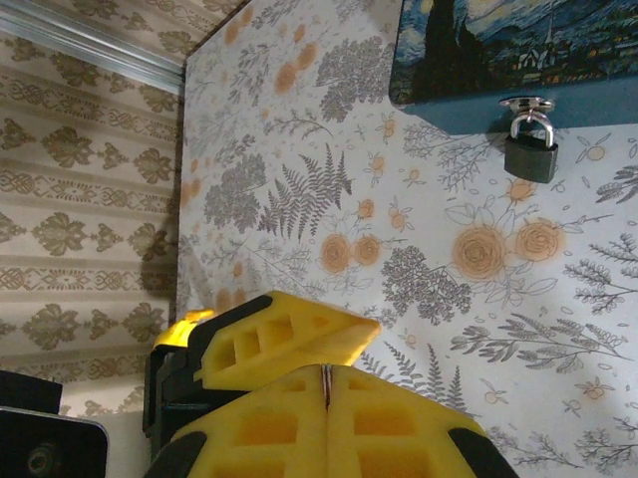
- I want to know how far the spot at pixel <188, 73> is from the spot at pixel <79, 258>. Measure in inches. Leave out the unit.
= 14.4
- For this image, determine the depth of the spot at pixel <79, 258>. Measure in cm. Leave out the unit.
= 61.7
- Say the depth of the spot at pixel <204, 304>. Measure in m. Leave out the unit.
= 0.571
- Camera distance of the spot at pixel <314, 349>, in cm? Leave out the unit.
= 12.8
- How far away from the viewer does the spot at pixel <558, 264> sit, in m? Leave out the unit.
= 0.254
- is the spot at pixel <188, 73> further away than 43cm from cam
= yep
